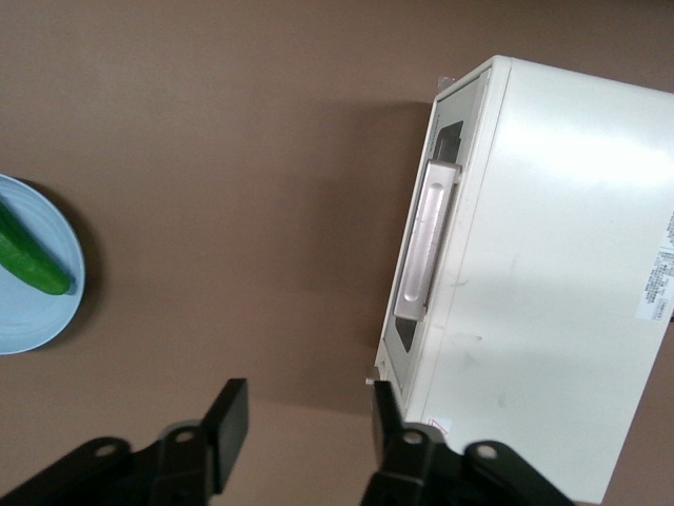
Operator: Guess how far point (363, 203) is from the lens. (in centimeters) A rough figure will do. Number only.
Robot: 52
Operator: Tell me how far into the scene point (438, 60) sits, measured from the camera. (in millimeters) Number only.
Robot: 486
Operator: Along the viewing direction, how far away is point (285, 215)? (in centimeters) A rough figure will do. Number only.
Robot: 51
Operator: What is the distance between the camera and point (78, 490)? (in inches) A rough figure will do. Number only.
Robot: 3
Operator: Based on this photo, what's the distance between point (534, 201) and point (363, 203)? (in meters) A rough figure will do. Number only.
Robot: 0.24
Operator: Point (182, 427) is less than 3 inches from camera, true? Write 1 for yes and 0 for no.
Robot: 0
